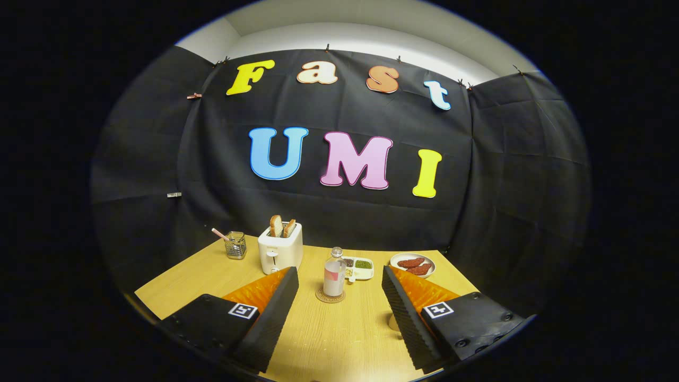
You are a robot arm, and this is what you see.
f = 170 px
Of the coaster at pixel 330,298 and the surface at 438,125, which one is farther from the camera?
surface at 438,125
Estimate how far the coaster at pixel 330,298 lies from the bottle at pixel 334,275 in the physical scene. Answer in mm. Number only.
103
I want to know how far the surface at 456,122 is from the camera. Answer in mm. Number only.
852
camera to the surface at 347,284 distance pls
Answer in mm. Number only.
517
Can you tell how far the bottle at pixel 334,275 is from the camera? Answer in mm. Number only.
412
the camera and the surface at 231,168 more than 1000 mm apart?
no
